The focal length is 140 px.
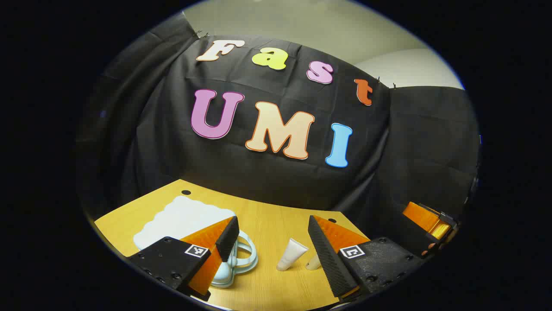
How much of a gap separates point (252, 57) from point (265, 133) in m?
0.599

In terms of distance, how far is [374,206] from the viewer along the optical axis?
715 millimetres

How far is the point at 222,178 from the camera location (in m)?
0.750

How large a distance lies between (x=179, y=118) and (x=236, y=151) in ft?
1.444

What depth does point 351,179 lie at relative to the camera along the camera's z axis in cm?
79.7

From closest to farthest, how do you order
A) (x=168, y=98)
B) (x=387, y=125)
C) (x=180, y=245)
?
(x=180, y=245) < (x=168, y=98) < (x=387, y=125)

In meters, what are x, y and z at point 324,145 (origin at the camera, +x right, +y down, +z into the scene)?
(0.274, -0.087, 0.745)

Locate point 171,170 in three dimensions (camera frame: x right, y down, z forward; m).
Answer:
(-0.679, 0.085, 0.710)

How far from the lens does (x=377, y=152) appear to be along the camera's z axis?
31.08 inches

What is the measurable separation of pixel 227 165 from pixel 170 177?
1.455 ft

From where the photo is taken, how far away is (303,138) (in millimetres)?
723

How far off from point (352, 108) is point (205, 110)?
2.900 ft

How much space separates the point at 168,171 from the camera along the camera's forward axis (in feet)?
2.320

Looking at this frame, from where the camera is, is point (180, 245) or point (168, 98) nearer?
point (180, 245)

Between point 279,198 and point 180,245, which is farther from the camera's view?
point 279,198

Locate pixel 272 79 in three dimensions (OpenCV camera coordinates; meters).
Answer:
(-0.019, -0.513, 0.666)

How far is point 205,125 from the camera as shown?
664mm

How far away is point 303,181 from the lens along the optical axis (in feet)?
2.539

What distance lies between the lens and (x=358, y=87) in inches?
28.08

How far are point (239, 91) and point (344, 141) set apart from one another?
688mm

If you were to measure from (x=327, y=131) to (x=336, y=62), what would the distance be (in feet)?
2.048

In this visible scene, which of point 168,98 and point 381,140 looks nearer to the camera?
point 168,98

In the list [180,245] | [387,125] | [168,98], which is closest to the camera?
[180,245]
